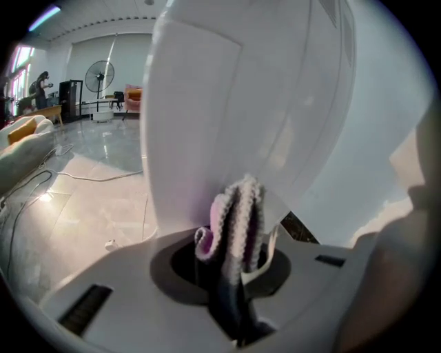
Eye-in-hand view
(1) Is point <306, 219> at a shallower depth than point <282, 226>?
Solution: yep
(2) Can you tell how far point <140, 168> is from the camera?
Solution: approximately 21.8 inches
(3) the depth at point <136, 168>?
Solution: approximately 21.2 inches
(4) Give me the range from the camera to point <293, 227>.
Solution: approximately 16.0 inches
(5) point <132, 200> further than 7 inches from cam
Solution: yep
